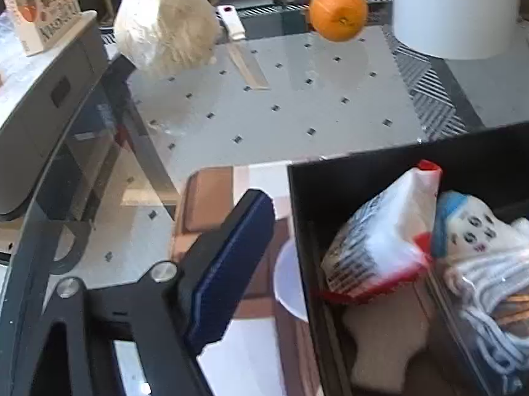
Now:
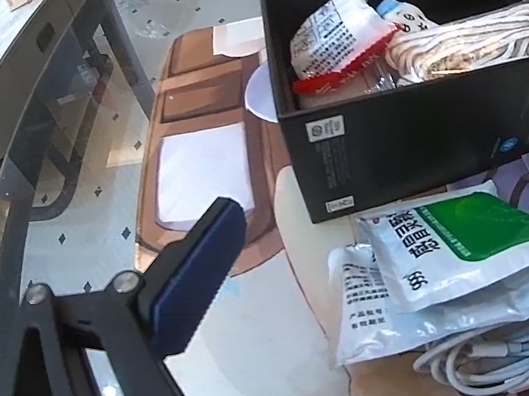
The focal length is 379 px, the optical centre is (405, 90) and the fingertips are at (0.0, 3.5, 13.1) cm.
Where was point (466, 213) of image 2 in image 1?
out of view
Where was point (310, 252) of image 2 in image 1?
out of view
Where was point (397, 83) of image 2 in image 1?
[459, 314]
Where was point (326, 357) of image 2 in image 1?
out of view
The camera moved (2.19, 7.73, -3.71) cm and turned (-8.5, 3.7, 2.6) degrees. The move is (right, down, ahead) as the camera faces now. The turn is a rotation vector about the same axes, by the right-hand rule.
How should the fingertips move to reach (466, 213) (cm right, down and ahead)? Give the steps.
Same point in image 1: out of view, so can't triangulate
Estimated depth ≈ 14.4 cm
Right of the camera ≈ 2.4 cm
Down from the camera ≈ 4.9 cm
From the fingertips = (right, down, depth) - fingertips = (2.4, 4.9, 14.4) - (0.0, 3.5, 13.1) = (2.4, 1.4, 1.3) cm
Would the fingertips close on that exact spot? maybe
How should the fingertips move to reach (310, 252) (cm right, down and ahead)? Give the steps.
Same point in image 1: out of view, so can't triangulate
Estimated depth ≈ 15.6 cm
Right of the camera ≈ -4.3 cm
Down from the camera ≈ 7.3 cm
From the fingertips = (right, down, depth) - fingertips = (-4.3, 7.3, 15.6) - (0.0, 3.5, 13.1) = (-4.3, 3.8, 2.5) cm
Would the fingertips close on that exact spot? no
